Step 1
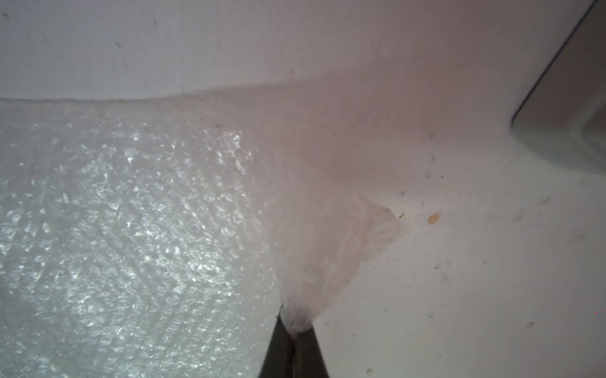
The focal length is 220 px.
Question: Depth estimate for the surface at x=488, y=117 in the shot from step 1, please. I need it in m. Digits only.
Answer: 0.117

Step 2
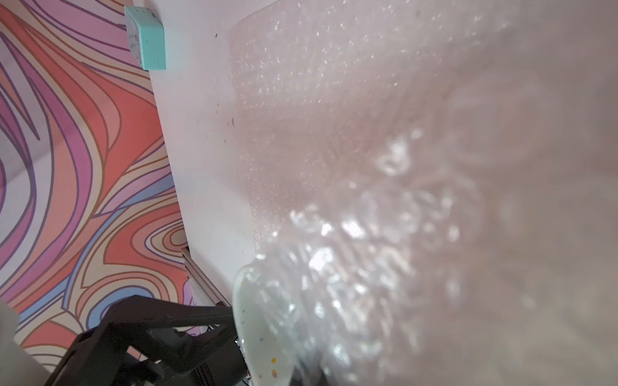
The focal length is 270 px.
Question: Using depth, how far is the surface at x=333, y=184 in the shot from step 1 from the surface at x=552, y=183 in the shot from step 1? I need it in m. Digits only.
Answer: 0.127

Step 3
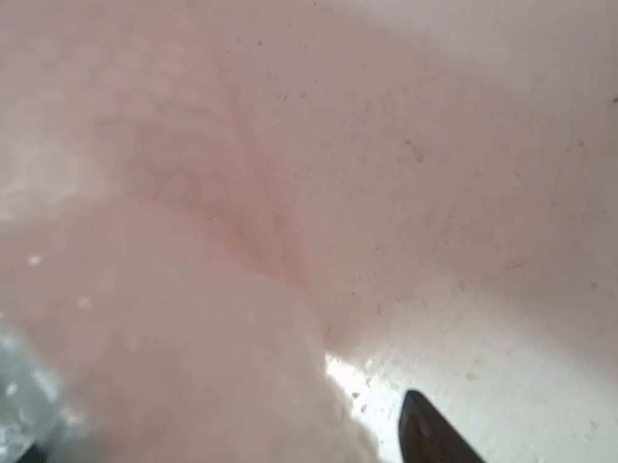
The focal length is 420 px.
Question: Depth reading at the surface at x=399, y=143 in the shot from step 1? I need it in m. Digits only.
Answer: 0.120

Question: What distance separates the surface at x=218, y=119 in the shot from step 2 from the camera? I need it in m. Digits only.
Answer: 0.329

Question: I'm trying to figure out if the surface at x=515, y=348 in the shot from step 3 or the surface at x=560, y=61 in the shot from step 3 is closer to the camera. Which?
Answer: surface at x=560, y=61 in the shot from step 3

